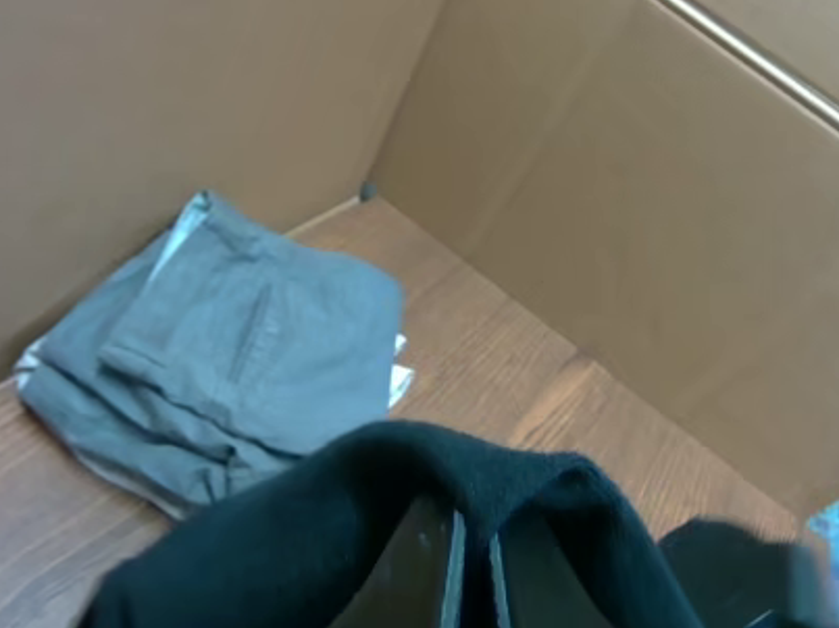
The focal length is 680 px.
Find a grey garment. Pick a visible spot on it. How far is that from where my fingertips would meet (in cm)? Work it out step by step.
Where the fingertips would meet: at (472, 496), depth: about 9.5 cm
Grey garment: at (215, 369), depth: about 57.4 cm
Forward = object depth - fingertip depth = 57.4 - 9.5 = 47.9 cm
Right of the fingertips: about -22.4 cm
Down from the fingertips: about 6.1 cm
Total distance = sqrt(forward^2 + right^2 + down^2) = sqrt(47.9^2 + (-22.4)^2 + 6.1^2) = 53.2 cm
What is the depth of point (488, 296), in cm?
97.6
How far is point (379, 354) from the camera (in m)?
0.677
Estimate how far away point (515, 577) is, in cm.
6.2
